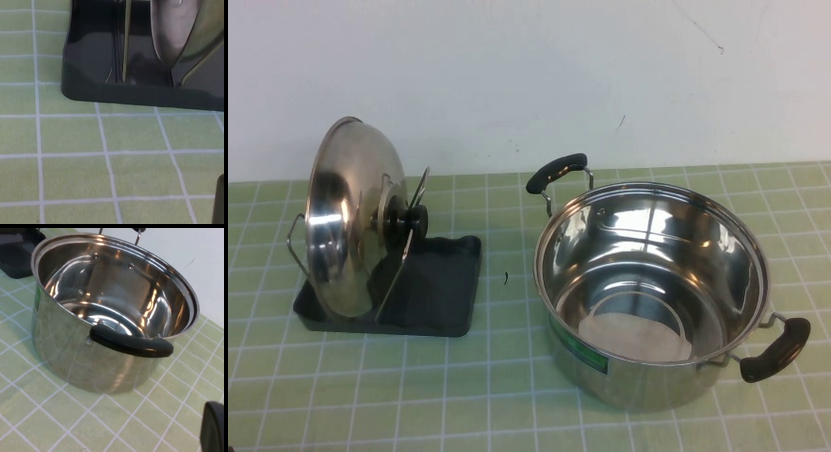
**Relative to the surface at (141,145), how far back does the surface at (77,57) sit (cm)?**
approx. 8.0 cm

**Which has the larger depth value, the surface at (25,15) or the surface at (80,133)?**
the surface at (25,15)

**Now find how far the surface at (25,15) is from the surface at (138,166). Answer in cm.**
approx. 23.3 cm

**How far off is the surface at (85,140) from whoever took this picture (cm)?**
approx. 33.8 cm

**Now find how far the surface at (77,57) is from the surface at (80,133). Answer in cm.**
approx. 10.5 cm

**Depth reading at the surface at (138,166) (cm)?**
approx. 32.5 cm

